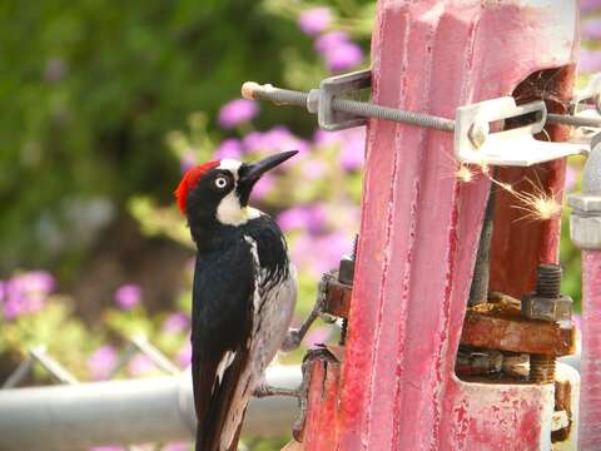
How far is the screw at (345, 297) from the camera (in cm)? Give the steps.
Edge pixels: (355, 235), (341, 346)
Physical size ≈ 13.4 cm
Size in pixels = √((355 - 341)² + (346 - 235)²) = 112 px
Focal length ≈ 2810 px
Distance = focal length × physical size / size in pixels = 2810 × 13.4 / 112 = 336.2 cm
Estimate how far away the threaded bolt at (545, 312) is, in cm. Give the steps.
Edge pixels: (544, 263), (534, 382)
Physical size ≈ 12.6 cm
Size in pixels = √((544 - 534)² + (382 - 263)²) = 119 px
Distance = focal length × physical size / size in pixels = 2810 × 12.6 / 119 = 297.5 cm
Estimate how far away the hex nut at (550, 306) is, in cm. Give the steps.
Edge pixels: (521, 308), (572, 308)
Physical size ≈ 5.3 cm
Size in pixels = 572 - 521 = 51 px
Distance = focal length × physical size / size in pixels = 2810 × 5.3 / 51 = 292.0 cm
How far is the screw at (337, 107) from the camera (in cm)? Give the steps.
Edge pixels: (241, 88), (454, 127)
Physical size ≈ 22.0 cm
Size in pixels = √((454 - 241)² + (127 - 88)²) = 217 px
Distance = focal length × physical size / size in pixels = 2810 × 22.0 / 217 = 284.9 cm
